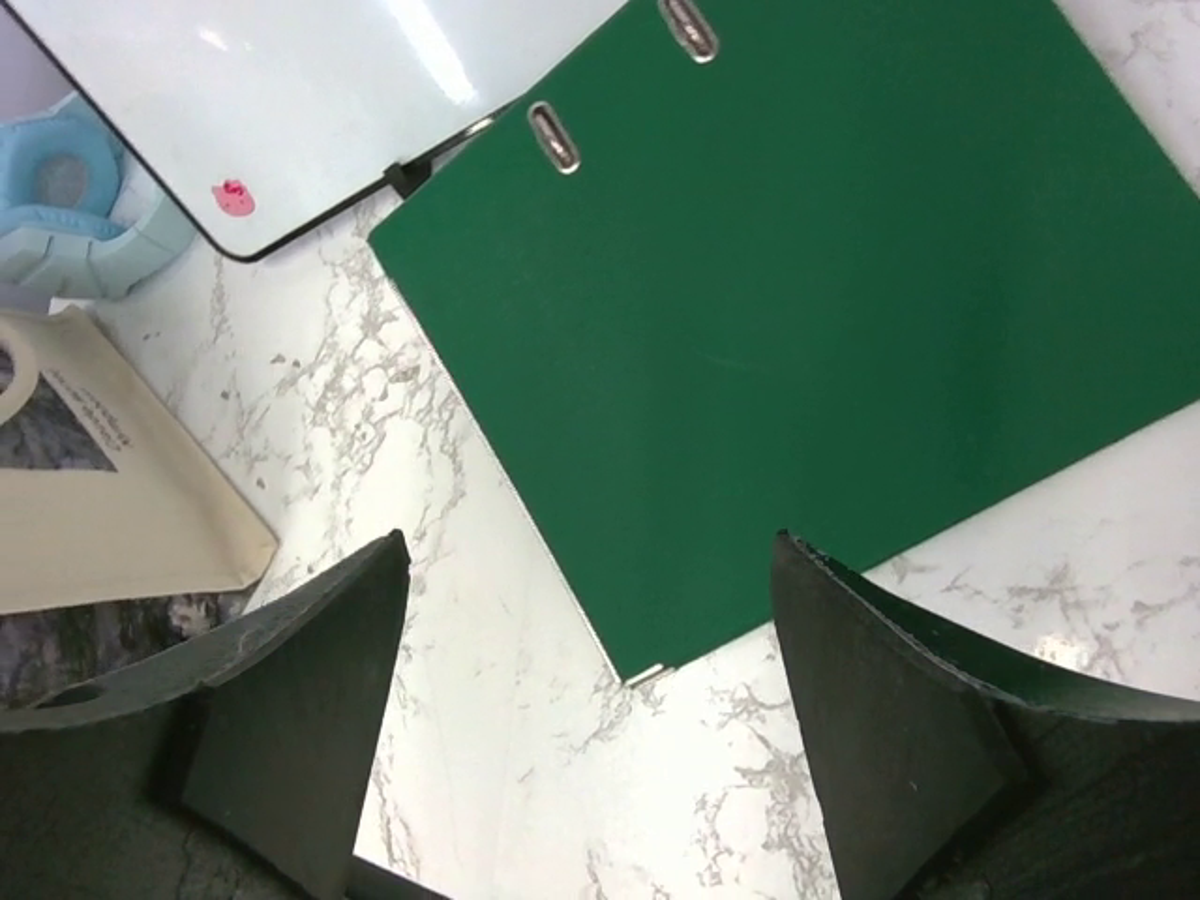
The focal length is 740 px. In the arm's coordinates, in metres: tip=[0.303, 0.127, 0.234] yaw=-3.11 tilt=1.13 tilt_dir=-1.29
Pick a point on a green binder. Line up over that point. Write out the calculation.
Green binder: pixel (855, 270)
Going straight down, the gripper lands at: (815, 576)
Offset right in the image ≈ 0.034 m
Offset up in the image ≈ 0.129 m
Image right, in the arm's axes = (cos(yaw), sin(yaw)) = (cos(-3.11), sin(-3.11)) = (-1.000, -0.032)
Image up, in the arm's axes = (-sin(yaw), cos(yaw)) = (0.032, -1.000)
Move = offset right × image right + offset up × image up = 0.034 × (-1.000, -0.032) + 0.129 × (0.032, -1.000) = (-0.030, -0.130) m
New position = tip + move = (0.303, 0.127) + (-0.030, -0.130) = (0.273, -0.003) m
Distance to move = √((-0.030)² + (-0.130)²) = 0.133 m
Already lined up (within 0.02 m)? 0.133 ≥ 0.02, so no
